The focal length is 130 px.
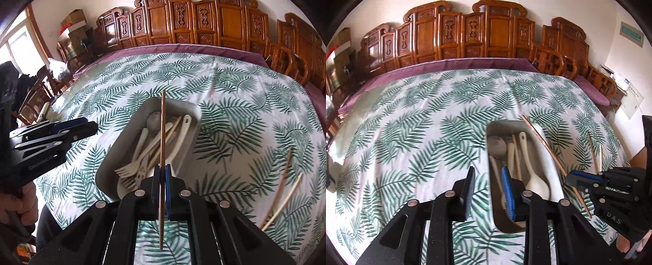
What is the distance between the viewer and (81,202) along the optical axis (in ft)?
0.681

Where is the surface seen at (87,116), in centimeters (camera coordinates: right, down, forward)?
(-25.3, -7.1, 36.4)

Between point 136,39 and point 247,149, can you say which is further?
point 136,39

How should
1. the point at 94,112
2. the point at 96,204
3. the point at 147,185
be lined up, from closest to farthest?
the point at 96,204 < the point at 147,185 < the point at 94,112

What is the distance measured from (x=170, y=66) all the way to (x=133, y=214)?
492 mm

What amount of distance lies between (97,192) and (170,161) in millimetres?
165

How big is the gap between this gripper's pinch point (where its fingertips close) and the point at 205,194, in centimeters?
10.5

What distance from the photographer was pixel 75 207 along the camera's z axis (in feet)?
0.660

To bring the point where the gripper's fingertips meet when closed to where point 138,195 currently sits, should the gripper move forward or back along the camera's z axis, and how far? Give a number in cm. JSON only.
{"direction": "back", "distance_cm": 5.3}

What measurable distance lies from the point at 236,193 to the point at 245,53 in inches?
42.13

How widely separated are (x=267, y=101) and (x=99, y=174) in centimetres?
44.8

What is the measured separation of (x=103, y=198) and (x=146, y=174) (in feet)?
0.353

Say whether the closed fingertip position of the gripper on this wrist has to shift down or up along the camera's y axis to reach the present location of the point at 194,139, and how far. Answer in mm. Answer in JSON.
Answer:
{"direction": "up", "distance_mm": 33}

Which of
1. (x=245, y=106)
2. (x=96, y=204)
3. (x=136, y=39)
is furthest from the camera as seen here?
(x=136, y=39)

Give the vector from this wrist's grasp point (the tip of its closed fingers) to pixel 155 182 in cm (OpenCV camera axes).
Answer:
(-0.6, -0.2, -3.8)

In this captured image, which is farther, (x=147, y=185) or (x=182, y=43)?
(x=182, y=43)

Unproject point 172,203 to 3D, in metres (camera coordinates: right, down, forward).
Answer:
(0.007, 0.042, 0.073)

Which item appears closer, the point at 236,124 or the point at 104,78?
the point at 236,124

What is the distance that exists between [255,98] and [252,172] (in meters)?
0.224

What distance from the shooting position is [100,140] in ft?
0.953

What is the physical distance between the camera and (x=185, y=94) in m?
0.323

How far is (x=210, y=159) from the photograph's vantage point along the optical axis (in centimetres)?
21.4

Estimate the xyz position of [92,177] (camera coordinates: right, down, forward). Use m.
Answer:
(-0.155, 0.089, 0.237)

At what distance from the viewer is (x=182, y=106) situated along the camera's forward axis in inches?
9.52

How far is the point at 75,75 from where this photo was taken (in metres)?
1.140

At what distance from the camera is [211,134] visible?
9.47 inches

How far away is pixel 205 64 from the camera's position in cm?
40.5
